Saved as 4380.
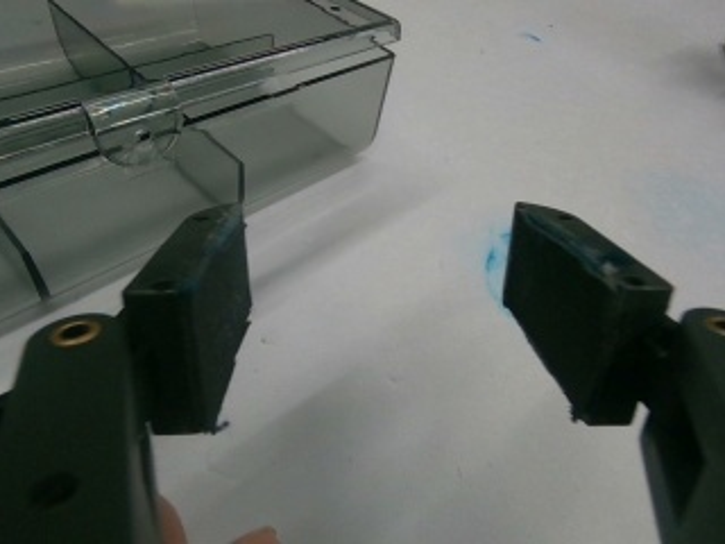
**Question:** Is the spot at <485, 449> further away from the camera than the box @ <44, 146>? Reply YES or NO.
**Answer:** YES

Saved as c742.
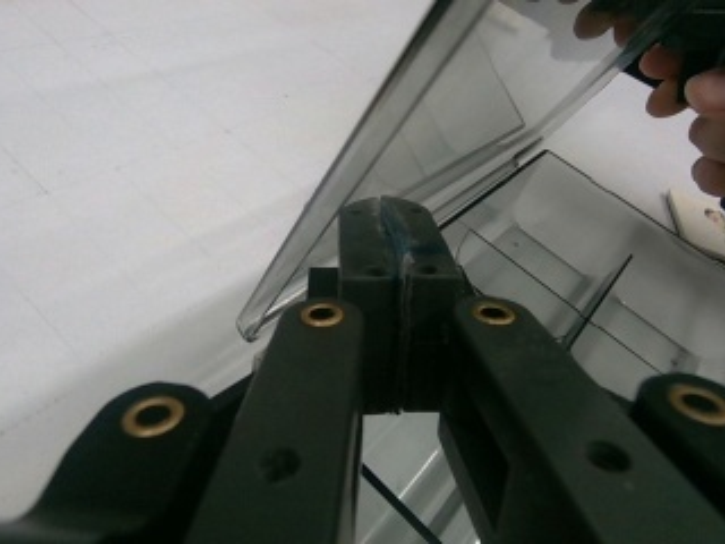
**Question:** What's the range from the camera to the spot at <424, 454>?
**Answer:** Maybe 16.6cm.

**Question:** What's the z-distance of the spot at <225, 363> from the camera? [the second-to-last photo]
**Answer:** It's 9.0cm away.

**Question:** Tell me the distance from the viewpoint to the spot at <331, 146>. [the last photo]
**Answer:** Looks like 26.6cm.

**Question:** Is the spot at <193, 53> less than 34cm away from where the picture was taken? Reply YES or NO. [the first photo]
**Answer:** YES

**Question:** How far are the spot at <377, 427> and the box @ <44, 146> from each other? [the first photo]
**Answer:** Roughly 9.8cm.

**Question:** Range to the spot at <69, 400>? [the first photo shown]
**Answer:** Somewhere near 5.9cm.

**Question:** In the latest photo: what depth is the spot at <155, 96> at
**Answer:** Its depth is about 25.1cm.

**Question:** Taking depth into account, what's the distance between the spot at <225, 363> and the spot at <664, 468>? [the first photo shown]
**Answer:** Roughly 7.1cm in a straight line.

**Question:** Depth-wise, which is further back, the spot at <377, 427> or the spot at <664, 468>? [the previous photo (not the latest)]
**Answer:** The spot at <377, 427> is the farther one.

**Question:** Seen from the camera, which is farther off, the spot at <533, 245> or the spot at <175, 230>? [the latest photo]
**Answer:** The spot at <533, 245> lies farther out.

